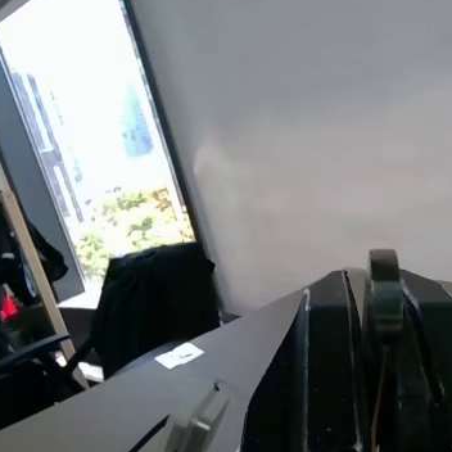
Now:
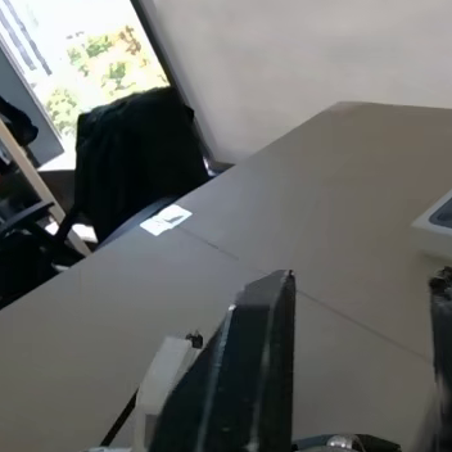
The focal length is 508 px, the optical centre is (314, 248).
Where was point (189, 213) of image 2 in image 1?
[201, 352]
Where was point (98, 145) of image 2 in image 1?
[123, 287]
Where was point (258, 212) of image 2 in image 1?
[264, 355]
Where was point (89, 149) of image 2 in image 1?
[114, 290]
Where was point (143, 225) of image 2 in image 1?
[157, 359]
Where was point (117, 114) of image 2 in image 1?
[146, 262]
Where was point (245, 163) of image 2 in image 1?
[254, 314]
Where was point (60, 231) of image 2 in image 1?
[69, 365]
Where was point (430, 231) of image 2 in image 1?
hidden
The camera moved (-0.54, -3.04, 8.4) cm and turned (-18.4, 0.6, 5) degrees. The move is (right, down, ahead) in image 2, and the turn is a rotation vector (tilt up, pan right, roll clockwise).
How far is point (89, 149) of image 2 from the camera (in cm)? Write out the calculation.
Match in image 1: (114, 290)
Lens distortion: small
With the camera's turn undone = (114, 290) rotated by (18.4, -0.6, -5) degrees = (101, 143)
Parallax in x = 101 - 89 = 12 px
Pixels from centre = 101 - 314 = -213 px
Depth = (focal length * move right - pixels from centre * move ahead) / parallax = (508 * (-0.54) - (-213) * 8.4) / 12 = (-274.32 - (-1789.2)) / 12 = 1514.88 / 12 = 126.2 cm
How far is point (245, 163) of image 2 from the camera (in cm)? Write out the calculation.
Match in image 1: (254, 314)
Lens distortion: small
With the camera's turn undone = (254, 314) rotated by (18.4, -0.6, -5) degrees = (247, 155)
Parallax in y = 155 - 163 = -8 px, too small to triangulate
Depth ~ 81.0 cm
